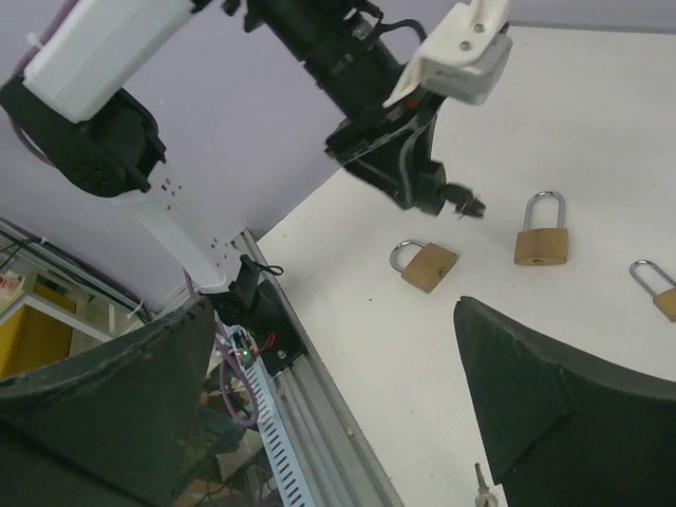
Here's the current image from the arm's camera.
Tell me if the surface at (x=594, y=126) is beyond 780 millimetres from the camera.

Nope

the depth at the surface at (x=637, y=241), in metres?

0.448 metres

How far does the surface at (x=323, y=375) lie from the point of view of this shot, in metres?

0.573 metres

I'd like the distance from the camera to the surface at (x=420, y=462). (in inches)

17.1 inches

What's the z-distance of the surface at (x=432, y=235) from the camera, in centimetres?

61.9 centimetres

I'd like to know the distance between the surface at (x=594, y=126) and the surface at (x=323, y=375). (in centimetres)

51.8 centimetres

